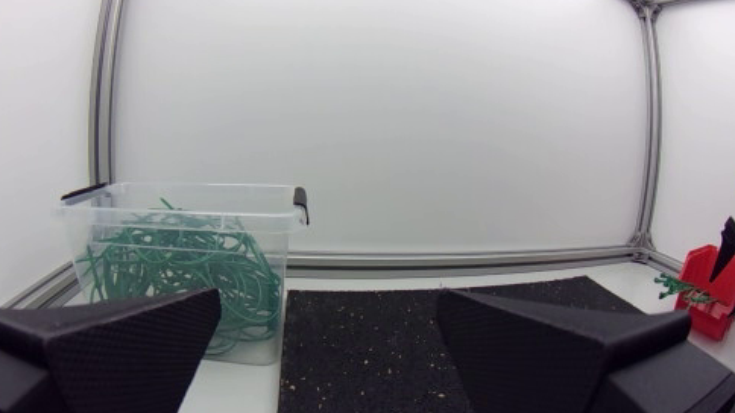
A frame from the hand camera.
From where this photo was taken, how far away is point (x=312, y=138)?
Its depth is about 60.1 cm.
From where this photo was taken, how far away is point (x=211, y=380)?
Its depth is about 29.5 cm.
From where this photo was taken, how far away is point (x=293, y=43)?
Its depth is about 56.0 cm.
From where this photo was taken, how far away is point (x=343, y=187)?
Its depth is about 62.9 cm.
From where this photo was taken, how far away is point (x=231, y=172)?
Its depth is about 58.5 cm.
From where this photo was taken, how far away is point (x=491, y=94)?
Its depth is about 64.5 cm.
